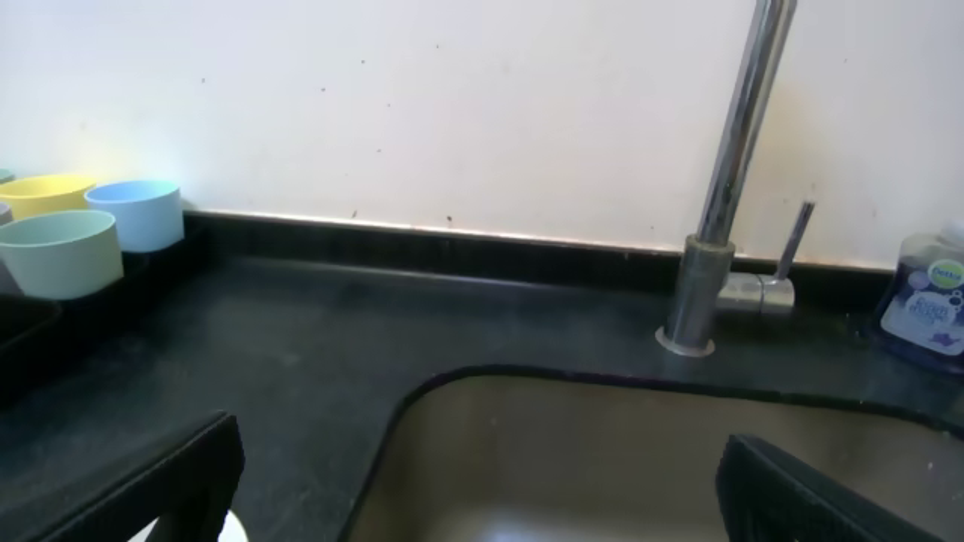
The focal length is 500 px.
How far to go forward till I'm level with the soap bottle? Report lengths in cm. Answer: about 25.9 cm
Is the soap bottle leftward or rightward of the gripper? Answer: right
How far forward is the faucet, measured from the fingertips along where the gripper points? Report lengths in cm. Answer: about 25.5 cm
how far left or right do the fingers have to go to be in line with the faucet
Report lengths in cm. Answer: right: 17.2 cm
